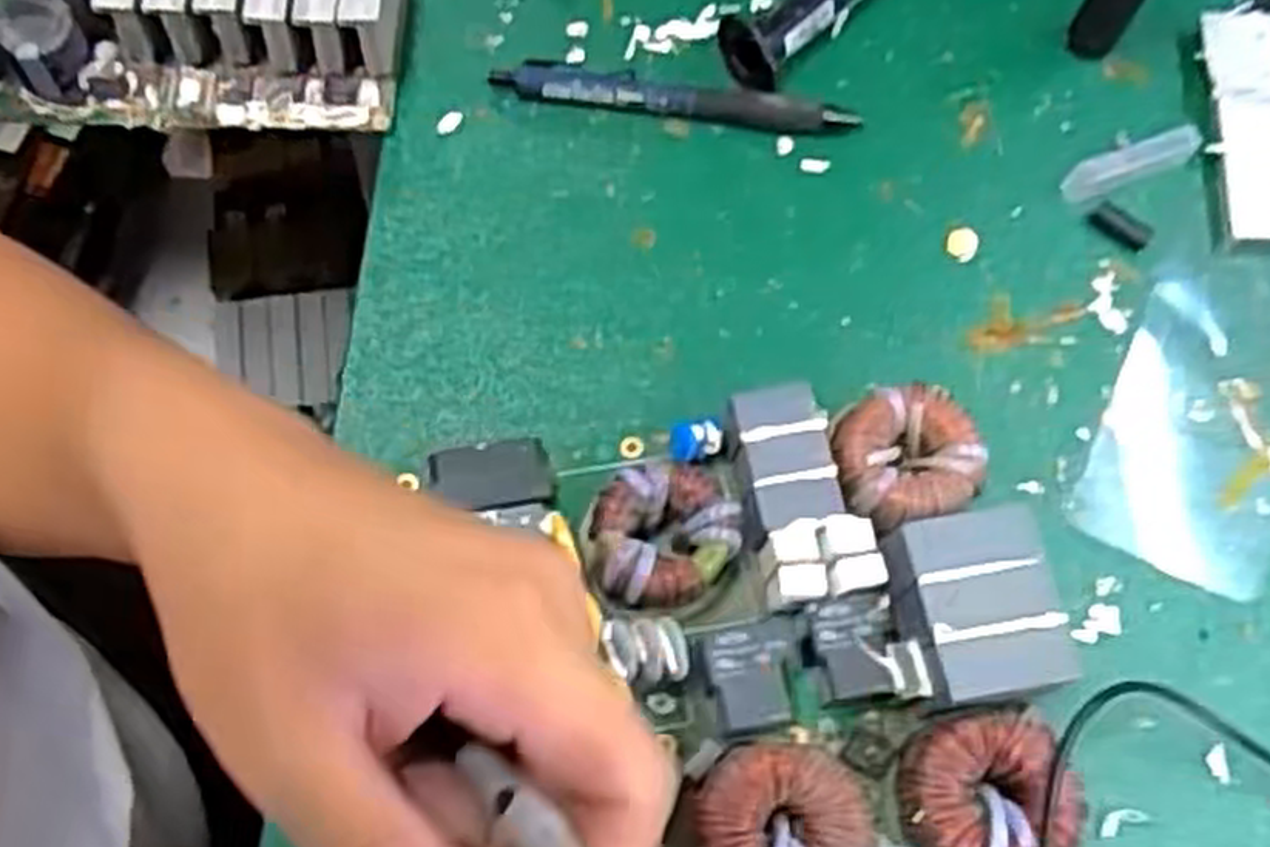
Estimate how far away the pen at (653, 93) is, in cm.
43.9
